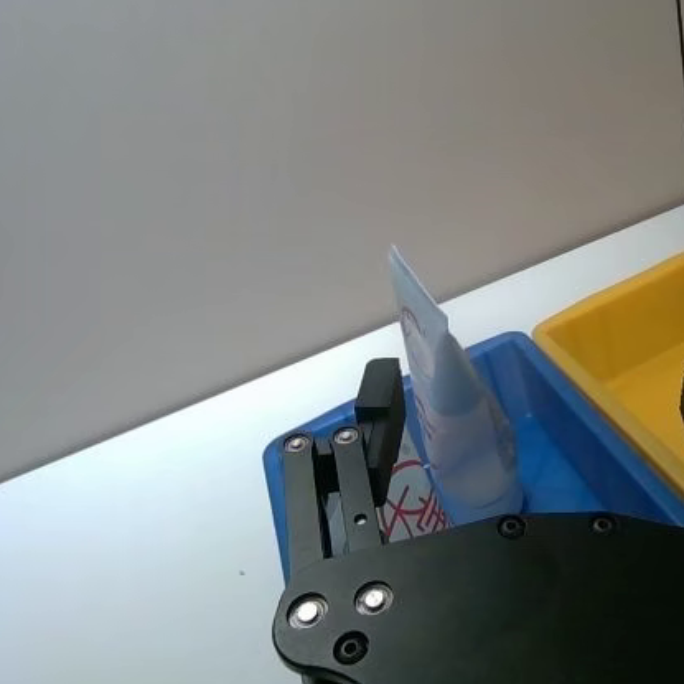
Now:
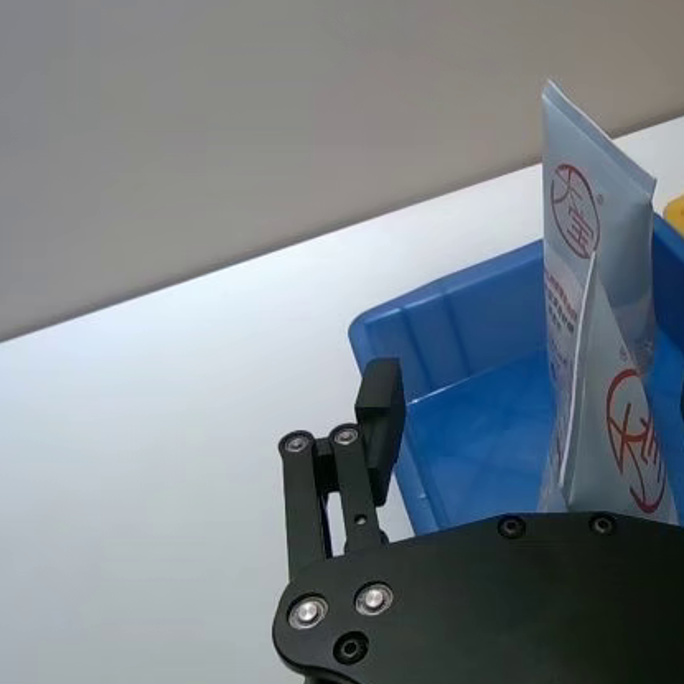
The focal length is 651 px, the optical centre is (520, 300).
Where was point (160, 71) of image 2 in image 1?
[120, 252]
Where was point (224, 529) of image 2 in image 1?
[155, 643]
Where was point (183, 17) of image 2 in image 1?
[138, 209]
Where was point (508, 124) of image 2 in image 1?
[427, 266]
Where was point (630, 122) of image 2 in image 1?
[538, 254]
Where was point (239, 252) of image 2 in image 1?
[194, 396]
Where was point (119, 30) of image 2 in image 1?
[86, 224]
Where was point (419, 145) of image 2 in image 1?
[349, 291]
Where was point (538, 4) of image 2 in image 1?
[438, 168]
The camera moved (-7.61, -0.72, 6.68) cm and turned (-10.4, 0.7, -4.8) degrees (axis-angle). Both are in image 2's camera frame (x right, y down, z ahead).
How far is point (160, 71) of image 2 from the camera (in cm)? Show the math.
Match in image 1: (120, 252)
Lens distortion: small
With the camera's turn undone = (120, 252) rotated by (10.4, -0.7, 4.8) degrees = (105, 94)
Parallax in x = 105 − 160 = -55 px
Pixels from centre = 105 − 520 = -415 px
Depth = (focal length × move right − pixels from centre × move ahead) / parallax = (651 × (-7.61) − (-415) × 6.68) / (-55) = (-4954.11 − (-2772.2)) / (-55) = -2181.91 / (-55) = 39.7 cm
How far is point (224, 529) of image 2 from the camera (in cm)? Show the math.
Match in image 1: (155, 643)
Lens distortion: small
With the camera's turn undone = (155, 643) rotated by (10.4, -0.7, 4.8) degrees = (149, 477)
Parallax in x = 149 − 224 = -75 px
Pixels from centre = 149 − 520 = -371 px
Depth = (focal length × move right − pixels from centre × move ahead) / parallax = (651 × (-7.61) − (-371) × 6.68) / (-75) = (-4954.11 − (-2478.28)) / (-75) = -2475.83 / (-75) = 33.0 cm
